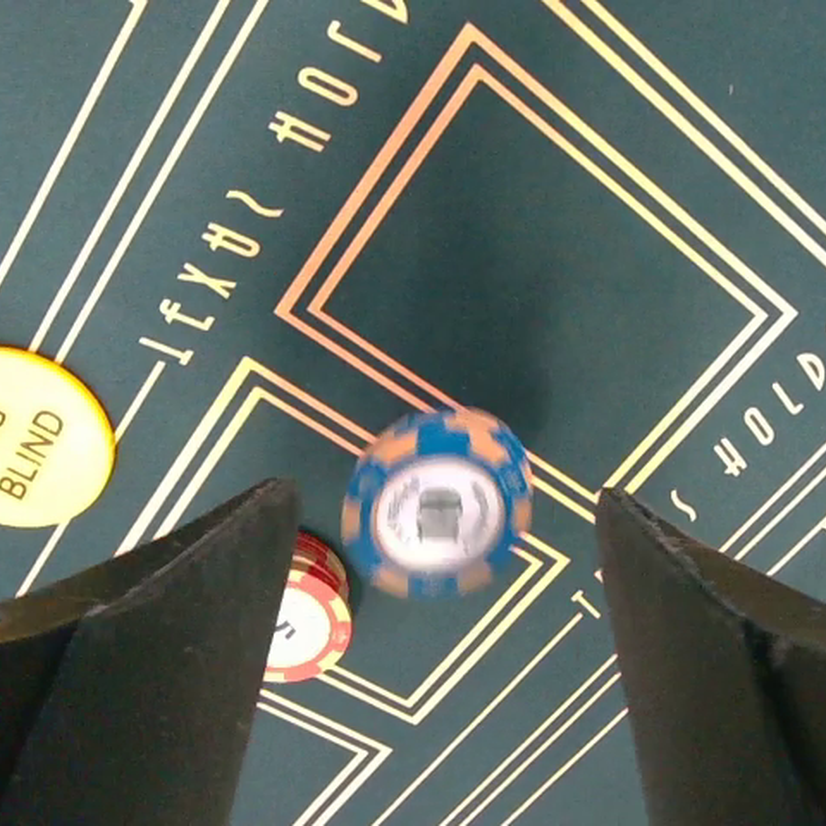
Q1. How much left-right adjustment before the fingers are lined up with the yellow-orange button disc, in m? Round it. Format: JSON Use signs: + is left.
A1. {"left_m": 0.11}

Q2. Along the approach vector, what's the offset from the TCP to the yellow-orange button disc, in m? Round it. Format: JSON
A2. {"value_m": 0.02}

